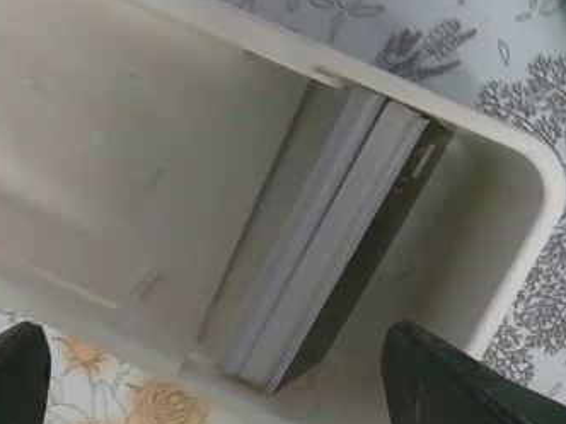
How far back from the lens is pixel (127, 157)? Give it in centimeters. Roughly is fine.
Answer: about 25 cm
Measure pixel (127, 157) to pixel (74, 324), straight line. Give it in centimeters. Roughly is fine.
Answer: about 7 cm
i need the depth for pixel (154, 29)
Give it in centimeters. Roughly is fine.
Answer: about 24 cm
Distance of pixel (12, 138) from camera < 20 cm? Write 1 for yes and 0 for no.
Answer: 0
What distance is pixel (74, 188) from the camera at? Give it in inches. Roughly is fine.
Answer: about 10 in
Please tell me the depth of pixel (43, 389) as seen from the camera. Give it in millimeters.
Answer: about 140 mm
